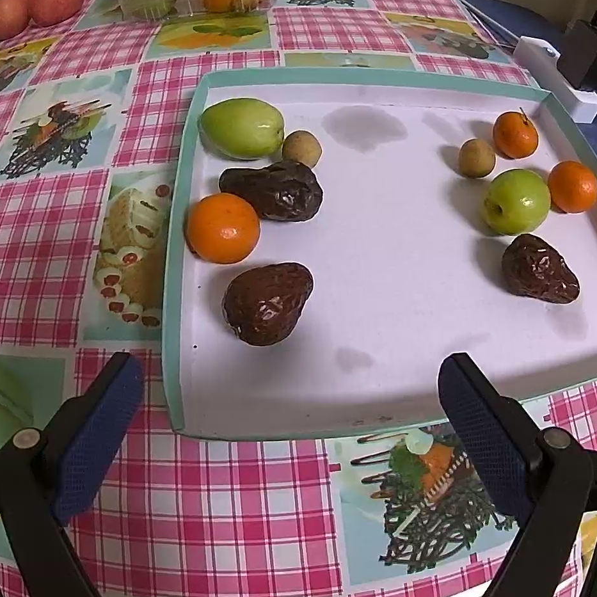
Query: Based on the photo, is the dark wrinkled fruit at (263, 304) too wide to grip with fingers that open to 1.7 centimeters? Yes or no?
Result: yes
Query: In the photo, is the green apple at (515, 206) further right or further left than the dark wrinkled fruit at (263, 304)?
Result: right
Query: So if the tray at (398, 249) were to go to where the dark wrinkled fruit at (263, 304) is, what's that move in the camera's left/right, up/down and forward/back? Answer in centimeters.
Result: 7.2 left, 2.3 down and 4.9 back
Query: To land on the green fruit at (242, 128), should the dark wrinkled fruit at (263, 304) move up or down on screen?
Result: up
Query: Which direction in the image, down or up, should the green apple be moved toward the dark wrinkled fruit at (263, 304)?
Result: down
